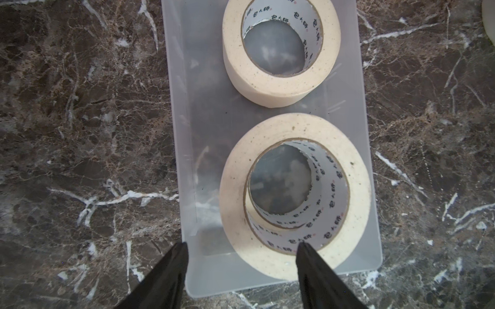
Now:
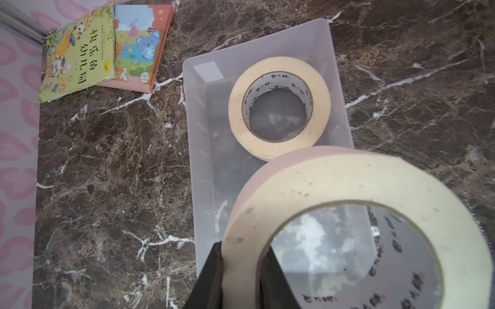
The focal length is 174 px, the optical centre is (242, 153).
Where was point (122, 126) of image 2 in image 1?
[37, 33]
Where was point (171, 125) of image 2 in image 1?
[127, 43]
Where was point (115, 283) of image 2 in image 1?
[42, 260]
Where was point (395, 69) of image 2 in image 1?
[385, 20]
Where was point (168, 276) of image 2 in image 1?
[129, 241]
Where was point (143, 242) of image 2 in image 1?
[87, 202]
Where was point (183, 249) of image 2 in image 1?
[150, 206]
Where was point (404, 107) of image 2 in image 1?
[388, 60]
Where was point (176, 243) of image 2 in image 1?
[140, 200]
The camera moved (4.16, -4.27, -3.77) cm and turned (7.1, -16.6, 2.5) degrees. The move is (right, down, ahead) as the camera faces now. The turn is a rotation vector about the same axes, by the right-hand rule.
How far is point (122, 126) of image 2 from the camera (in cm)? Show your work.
Match in image 1: (37, 33)
Lens distortion: small, but non-square pixels can throw off triangulation
Depth by eye ≈ 29.7 cm
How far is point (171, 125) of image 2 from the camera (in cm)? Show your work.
Match in image 1: (127, 43)
Lens distortion: small, but non-square pixels can throw off triangulation
Depth by eye ≈ 27.5 cm
